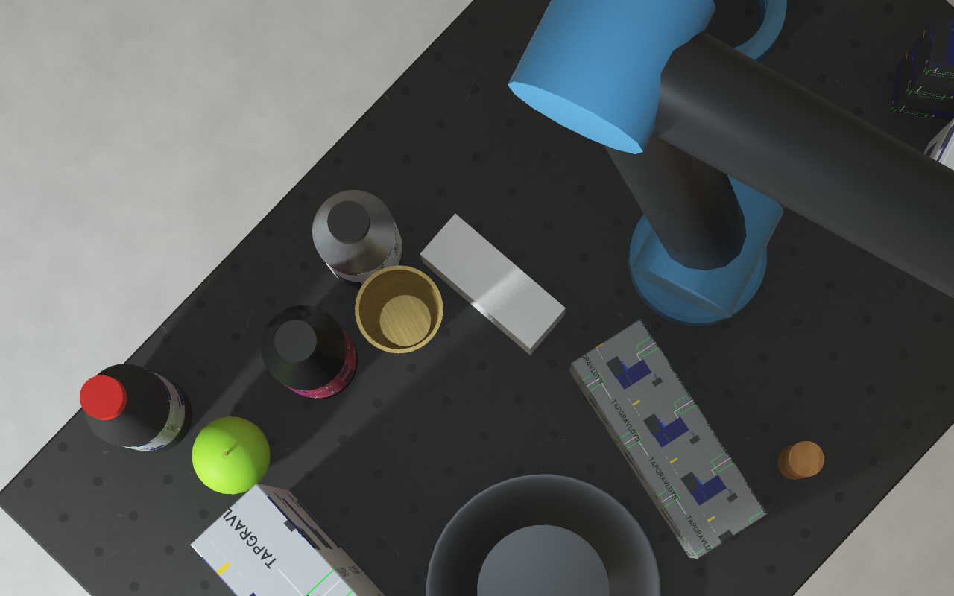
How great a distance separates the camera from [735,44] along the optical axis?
186.3cm

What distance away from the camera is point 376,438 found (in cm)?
183.7

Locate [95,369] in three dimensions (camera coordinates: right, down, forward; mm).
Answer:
(-419, 78, 2569)

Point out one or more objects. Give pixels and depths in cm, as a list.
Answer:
- bottle (356, 236): 167.9 cm

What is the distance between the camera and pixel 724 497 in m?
1.733

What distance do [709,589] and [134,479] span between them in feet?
1.506

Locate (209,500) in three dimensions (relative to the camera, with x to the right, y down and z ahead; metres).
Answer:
(-0.210, 0.159, 1.835)

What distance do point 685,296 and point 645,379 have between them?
0.069 metres

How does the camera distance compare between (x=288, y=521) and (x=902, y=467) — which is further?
(x=902, y=467)

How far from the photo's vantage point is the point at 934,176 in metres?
1.261

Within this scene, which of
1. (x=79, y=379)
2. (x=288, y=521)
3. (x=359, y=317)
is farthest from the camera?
(x=79, y=379)

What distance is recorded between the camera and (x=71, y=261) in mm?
2582

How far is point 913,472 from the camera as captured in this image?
99.93 inches

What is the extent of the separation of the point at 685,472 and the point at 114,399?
16.83 inches

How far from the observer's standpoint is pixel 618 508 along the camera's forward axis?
1812 mm

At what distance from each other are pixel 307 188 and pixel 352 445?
0.679 feet

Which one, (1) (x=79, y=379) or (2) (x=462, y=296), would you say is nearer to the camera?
(2) (x=462, y=296)

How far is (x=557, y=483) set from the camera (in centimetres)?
181.5
